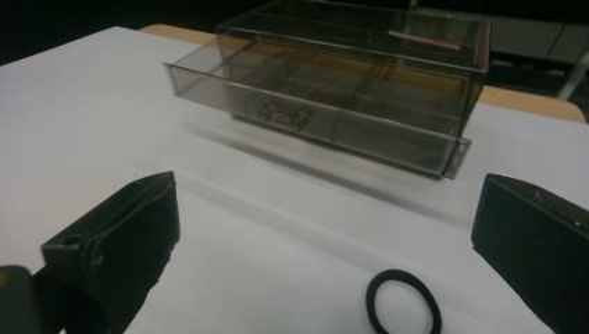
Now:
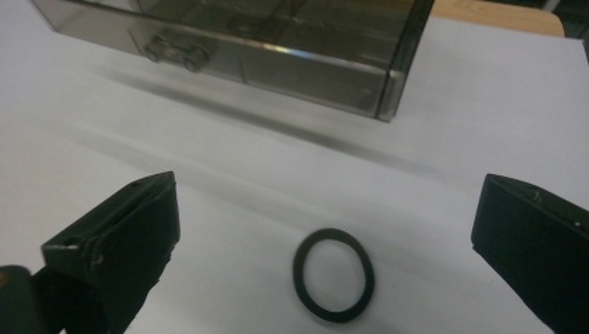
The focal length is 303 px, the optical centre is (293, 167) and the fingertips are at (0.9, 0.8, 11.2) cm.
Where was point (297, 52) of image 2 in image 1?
[384, 120]
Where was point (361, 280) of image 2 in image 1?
[429, 319]
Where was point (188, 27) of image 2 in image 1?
[296, 97]
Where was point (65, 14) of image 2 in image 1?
[188, 82]
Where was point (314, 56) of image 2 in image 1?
[397, 123]
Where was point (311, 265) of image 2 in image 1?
[381, 302]
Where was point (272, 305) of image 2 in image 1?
out of view
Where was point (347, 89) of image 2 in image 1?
[421, 151]
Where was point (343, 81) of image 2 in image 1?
[419, 144]
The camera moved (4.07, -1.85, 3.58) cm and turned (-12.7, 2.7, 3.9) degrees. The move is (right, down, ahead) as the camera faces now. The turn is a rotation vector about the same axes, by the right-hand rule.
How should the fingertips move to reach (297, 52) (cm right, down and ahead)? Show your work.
Match in image 1: (384, 120)
Lens distortion: small
Without the rotation = (384, 120) rotated by (12.7, -2.7, -3.9) degrees = (368, 43)
Parallax in x = 368 - 297 = 71 px
Pixels from centre = 368 - 293 = 75 px
Depth = (focal length × move right - pixels from centre × move ahead) / parallax = (303 × 4.07 - 75 × 3.58) / 71 = (1233.21 - 268.5) / 71 = 964.71 / 71 = 13.6 cm
Right of the camera = (x - centre x) × depth / focal length = (297 - 293) × 13.6 / 303 = 0.2 cm
Down from the camera = (y - centre y) × depth / focal length = (52 - 167) × 13.6 / 303 = -5.2 cm
From the fingertips = (right, down, depth) - fingertips = (0.2, -5.2, 13.6) - (0.9, 0.8, 11.2) = (-0.7, -6.0, 2.4) cm
Between the fingers? no
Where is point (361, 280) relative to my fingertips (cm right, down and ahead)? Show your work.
Match in image 1: (429, 319)
Lens distortion: small
Without the rotation = (429, 319) rotated by (12.7, -2.7, -3.9) degrees = (410, 232)
Parallax in x = 410 - 361 = 49 px
Pixels from centre = 410 - 293 = 117 px
Depth = (focal length × move right - pixels from centre × move ahead) / parallax = (303 × 4.07 - 117 × 3.58) / 49 = (1233.21 - 418.86) / 49 = 814.35 / 49 = 16.6 cm
Right of the camera = (x - centre x) × depth / focal length = (361 - 293) × 16.6 / 303 = 3.7 cm
Down from the camera = (y - centre y) × depth / focal length = (280 - 167) × 16.6 / 303 = 6.2 cm
From the fingertips = (right, down, depth) - fingertips = (3.7, 6.2, 16.6) - (0.9, 0.8, 11.2) = (2.8, 5.4, 5.4) cm
Between the fingers? no
